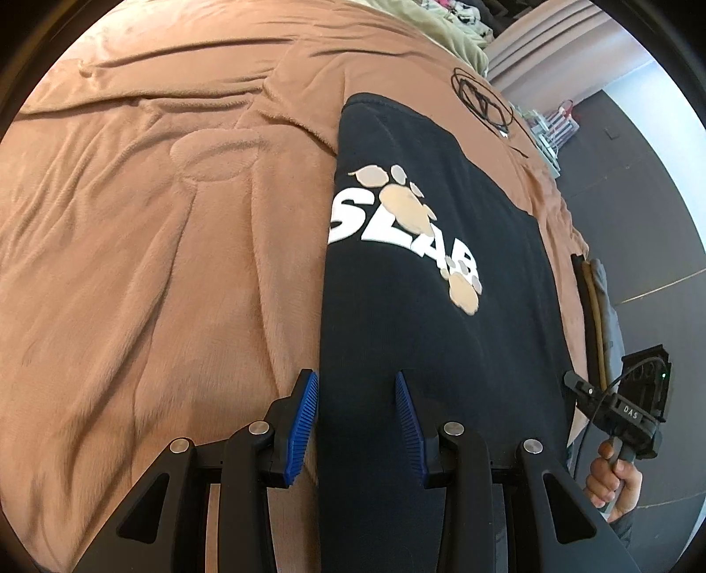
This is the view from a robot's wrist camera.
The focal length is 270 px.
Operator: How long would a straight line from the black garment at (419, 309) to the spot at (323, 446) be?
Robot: about 0.077 m
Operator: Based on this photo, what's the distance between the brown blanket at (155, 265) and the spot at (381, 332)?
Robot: about 0.103 m
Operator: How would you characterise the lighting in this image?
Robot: Bright and fairly even
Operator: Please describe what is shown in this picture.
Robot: A black garment with white lettering and tan paw-like shapes lies on a brown blanket, with gripper jaws in the foreground and a hand holding another gripper device at the right.
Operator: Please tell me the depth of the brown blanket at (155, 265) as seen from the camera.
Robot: about 0.091 m
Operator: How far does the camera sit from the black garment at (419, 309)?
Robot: about 0.128 m
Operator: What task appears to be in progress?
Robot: Handling or folding a garment
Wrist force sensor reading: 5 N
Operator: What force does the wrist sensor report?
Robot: The wrist force sensor reports 5 N.
